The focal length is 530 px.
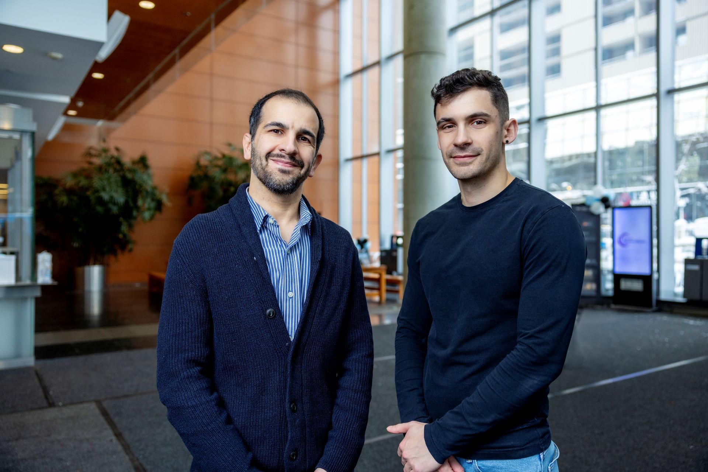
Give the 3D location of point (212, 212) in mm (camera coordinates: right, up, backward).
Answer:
(-397, 65, -1481)

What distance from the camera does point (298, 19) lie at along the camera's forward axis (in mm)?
15742

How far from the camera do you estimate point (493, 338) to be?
49.4 inches

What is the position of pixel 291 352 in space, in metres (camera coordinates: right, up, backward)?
(-0.16, -0.29, -1.33)

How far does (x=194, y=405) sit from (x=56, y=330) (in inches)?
264

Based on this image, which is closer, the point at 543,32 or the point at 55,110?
the point at 55,110

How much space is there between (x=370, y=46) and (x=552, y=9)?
6.20 metres

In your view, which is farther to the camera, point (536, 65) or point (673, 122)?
point (536, 65)

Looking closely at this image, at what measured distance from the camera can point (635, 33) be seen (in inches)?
367

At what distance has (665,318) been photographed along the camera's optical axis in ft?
26.3

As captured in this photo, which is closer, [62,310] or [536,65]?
[62,310]

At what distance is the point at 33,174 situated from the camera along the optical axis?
5.62 meters

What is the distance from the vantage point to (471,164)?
1315 millimetres

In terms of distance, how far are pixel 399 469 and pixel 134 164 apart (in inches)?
440

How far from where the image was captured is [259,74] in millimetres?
15086

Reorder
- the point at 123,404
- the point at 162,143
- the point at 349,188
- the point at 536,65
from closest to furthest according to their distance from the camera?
the point at 123,404, the point at 536,65, the point at 162,143, the point at 349,188

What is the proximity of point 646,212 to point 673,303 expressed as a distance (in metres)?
1.57

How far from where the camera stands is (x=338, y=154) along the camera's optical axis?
16.3 meters

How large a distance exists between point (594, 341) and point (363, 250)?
7.93 meters

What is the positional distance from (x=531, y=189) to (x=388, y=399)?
122 inches

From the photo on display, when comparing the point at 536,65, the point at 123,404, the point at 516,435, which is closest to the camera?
the point at 516,435

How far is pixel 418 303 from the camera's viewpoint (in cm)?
153

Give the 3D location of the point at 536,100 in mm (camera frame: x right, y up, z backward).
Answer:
(3676, 2743, -10633)
